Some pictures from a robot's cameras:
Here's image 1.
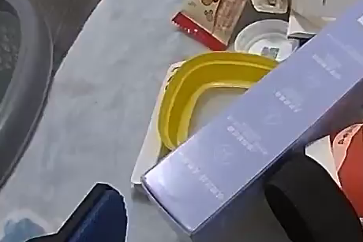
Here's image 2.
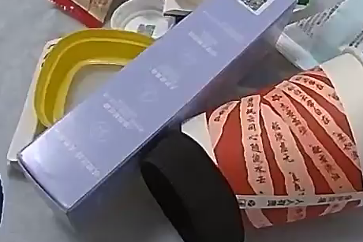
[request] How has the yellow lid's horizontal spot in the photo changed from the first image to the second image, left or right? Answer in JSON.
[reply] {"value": "left"}
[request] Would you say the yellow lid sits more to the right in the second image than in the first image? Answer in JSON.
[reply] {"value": "no"}
